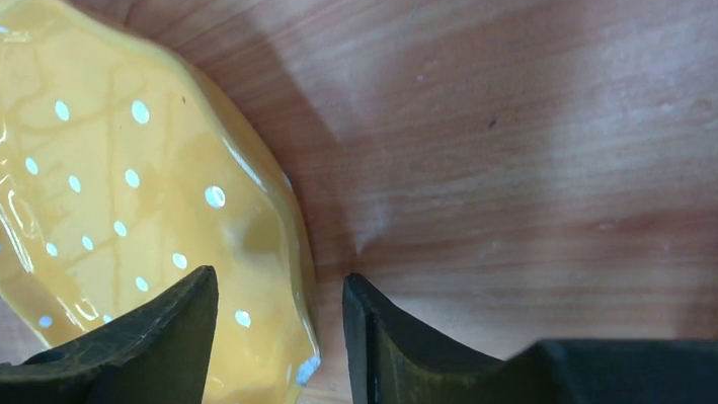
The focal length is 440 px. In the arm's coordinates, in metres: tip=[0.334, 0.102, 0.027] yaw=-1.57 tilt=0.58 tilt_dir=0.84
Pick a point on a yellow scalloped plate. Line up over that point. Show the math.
Yellow scalloped plate: pixel (115, 186)
Going straight down, the gripper lands at: (279, 276)
Gap right in the image: about -0.072 m
Gap up in the image: about 0.021 m
Image right, in the arm's axes = (cos(yaw), sin(yaw)) = (cos(-1.57), sin(-1.57)) = (0.001, -1.000)
Image up, in the arm's axes = (-sin(yaw), cos(yaw)) = (1.000, 0.001)
Move = gap right * image right + gap up * image up = -0.072 * (0.001, -1.000) + 0.021 * (1.000, 0.001) = (0.021, 0.072) m
Goal = tip + move = (0.334, 0.102) + (0.021, 0.072) = (0.355, 0.174) m
Distance to move = sqrt(0.021^2 + 0.072^2) = 0.075 m
Already lined up (within 0.02 m)? 0.075 >= 0.02, so no
